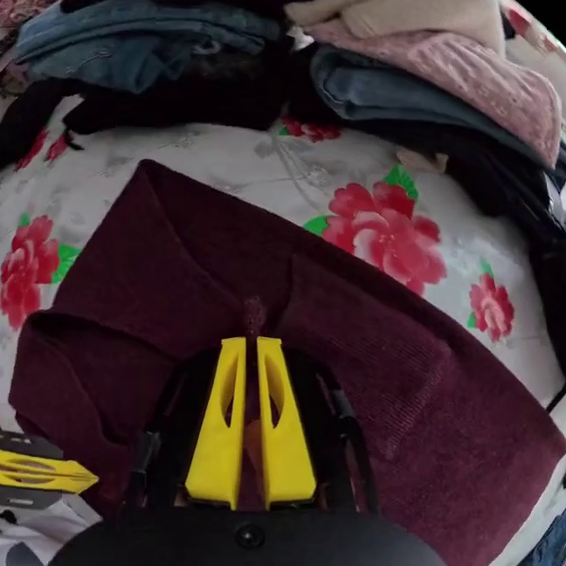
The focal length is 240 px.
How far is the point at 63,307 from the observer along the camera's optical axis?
0.727ft

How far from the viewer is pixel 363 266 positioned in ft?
0.77

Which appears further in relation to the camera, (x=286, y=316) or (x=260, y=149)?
(x=260, y=149)

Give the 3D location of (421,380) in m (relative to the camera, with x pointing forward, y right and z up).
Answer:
(0.206, 0.137, -0.084)

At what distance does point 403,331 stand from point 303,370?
0.16 m

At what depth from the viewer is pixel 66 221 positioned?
271 millimetres

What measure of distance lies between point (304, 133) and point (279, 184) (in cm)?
9.1

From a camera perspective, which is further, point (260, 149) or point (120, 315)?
point (260, 149)

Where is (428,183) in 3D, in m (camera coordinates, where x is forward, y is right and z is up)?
(0.277, 0.182, 0.130)

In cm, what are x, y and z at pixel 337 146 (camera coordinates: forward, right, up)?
(28.8, 7.2, 17.1)

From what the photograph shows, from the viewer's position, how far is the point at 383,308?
0.731 ft

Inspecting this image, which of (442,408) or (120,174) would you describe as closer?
(442,408)

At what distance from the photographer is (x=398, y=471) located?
0.18 metres

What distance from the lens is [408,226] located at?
26.1 cm

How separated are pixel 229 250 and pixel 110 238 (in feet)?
0.50

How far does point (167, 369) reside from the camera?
21.0 cm

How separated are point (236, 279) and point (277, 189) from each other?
4.49 inches

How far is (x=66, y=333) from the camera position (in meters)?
0.21

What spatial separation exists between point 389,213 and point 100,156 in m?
0.41

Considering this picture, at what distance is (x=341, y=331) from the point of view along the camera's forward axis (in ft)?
0.71

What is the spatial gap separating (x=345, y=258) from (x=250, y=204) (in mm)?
108
